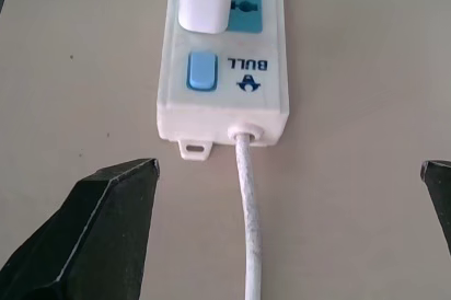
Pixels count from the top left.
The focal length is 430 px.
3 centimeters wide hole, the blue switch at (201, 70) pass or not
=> yes
